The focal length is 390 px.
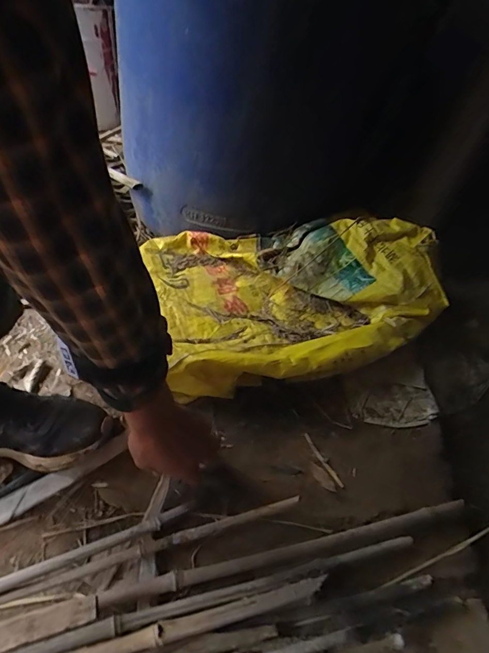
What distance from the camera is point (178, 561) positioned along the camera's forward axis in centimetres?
46.2

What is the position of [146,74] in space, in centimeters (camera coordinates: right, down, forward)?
(-15.9, -40.8, 63.5)

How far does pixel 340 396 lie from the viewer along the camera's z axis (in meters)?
0.629

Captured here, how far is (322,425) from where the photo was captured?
1.960 ft

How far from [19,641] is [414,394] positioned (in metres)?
0.593

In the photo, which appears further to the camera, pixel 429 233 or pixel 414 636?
pixel 429 233

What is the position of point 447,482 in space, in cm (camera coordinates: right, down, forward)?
(28.7, 22.0, 55.4)

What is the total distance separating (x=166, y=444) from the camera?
0.430 metres

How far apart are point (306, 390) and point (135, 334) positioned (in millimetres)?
381

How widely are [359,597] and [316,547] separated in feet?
0.238

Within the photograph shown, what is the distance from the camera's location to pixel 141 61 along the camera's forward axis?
628mm

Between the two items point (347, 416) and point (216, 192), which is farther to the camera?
point (216, 192)

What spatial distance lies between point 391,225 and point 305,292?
207 mm

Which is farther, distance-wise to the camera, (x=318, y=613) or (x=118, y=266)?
(x=318, y=613)

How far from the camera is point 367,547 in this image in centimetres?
47.7

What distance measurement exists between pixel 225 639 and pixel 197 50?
740 mm

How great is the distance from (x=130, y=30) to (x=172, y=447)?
24.53 inches

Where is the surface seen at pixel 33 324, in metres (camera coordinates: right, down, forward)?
(-0.373, -0.003, 0.695)

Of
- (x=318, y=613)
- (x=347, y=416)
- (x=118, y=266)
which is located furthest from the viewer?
(x=347, y=416)

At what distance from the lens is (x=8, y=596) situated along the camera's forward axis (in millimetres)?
394

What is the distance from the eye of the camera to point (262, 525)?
19.77 inches

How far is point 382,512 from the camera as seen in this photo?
1.704 ft

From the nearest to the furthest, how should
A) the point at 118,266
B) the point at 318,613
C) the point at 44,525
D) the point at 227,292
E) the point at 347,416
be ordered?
the point at 118,266
the point at 318,613
the point at 44,525
the point at 347,416
the point at 227,292
